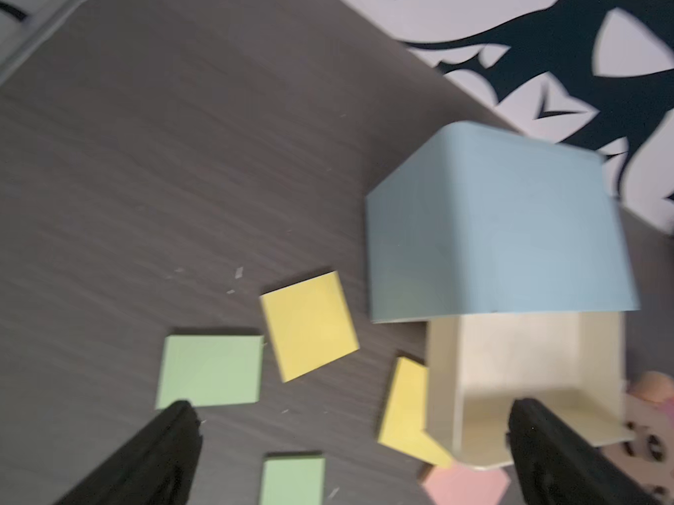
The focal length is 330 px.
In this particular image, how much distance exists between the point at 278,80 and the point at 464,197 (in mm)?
271

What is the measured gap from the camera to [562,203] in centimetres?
25.5

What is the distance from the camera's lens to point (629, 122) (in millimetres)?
469

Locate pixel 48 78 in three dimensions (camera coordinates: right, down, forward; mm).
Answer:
(-260, -148, 301)

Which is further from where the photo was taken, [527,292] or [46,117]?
[46,117]

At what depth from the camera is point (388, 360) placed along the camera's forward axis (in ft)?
1.175

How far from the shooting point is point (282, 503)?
0.296 metres

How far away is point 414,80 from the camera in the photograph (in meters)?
0.461

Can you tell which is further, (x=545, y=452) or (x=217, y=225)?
(x=217, y=225)

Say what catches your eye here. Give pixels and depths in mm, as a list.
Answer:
- plush toy (657, 434): 348 mm

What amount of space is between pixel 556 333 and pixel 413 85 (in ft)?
1.126

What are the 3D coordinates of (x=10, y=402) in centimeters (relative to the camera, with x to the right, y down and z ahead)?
(-23.1, 9.9, 25.1)

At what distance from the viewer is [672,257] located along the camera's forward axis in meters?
0.592

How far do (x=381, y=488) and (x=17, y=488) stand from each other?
280 mm

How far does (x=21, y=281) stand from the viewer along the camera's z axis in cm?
26.6

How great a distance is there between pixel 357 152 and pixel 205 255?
20.6 centimetres

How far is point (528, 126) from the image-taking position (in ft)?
1.720

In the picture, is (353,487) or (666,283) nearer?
(353,487)
